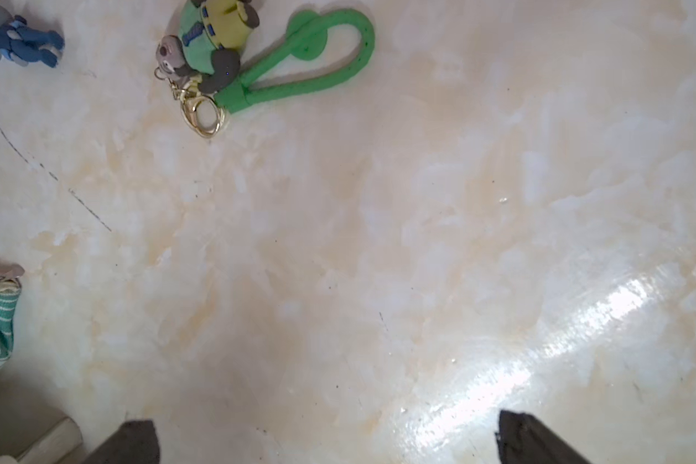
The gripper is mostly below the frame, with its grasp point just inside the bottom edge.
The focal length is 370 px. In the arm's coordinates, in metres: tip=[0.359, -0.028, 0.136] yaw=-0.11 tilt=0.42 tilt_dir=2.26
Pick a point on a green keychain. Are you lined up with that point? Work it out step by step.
Green keychain: pixel (197, 56)
Where the gripper would land: (394, 290)
Error right in the picture ~ -0.107 m
Error up in the picture ~ 0.120 m
Picture right, in the arm's axes = (cos(yaw), sin(yaw)) = (cos(-0.11), sin(-0.11)) = (0.994, -0.110)
Picture up, in the arm's axes = (-sin(yaw), cos(yaw)) = (0.110, 0.994)
Move = error right * picture right + error up * picture up = -0.107 * (0.994, -0.110) + 0.120 * (0.110, 0.994) = (-0.093, 0.131) m
Target = tip + move = (0.359, -0.028) + (-0.093, 0.131) = (0.266, 0.103) m
Distance to move = sqrt((-0.093)**2 + 0.131**2) = 0.161 m
Lined up (within 0.02 m)? 0.161 >= 0.02, so no
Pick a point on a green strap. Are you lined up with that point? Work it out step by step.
Green strap: pixel (308, 26)
Where the gripper would land: (394, 290)
Error right in the picture ~ -0.048 m
Error up in the picture ~ 0.133 m
Picture right, in the arm's axes = (cos(yaw), sin(yaw)) = (cos(-0.11), sin(-0.11)) = (0.994, -0.110)
Picture up, in the arm's axes = (-sin(yaw), cos(yaw)) = (0.110, 0.994)
Move = error right * picture right + error up * picture up = -0.048 * (0.994, -0.110) + 0.133 * (0.110, 0.994) = (-0.033, 0.137) m
Target = tip + move = (0.359, -0.028) + (-0.033, 0.137) = (0.326, 0.109) m
Distance to move = sqrt((-0.033)**2 + 0.137**2) = 0.141 m
Lined up (within 0.02 m)? 0.141 >= 0.02, so no
